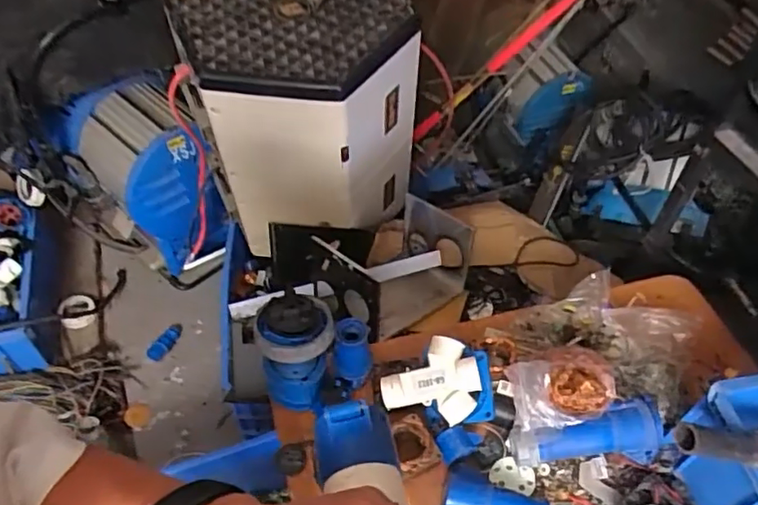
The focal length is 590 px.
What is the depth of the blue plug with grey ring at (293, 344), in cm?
87.4
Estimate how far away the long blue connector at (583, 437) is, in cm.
84.0
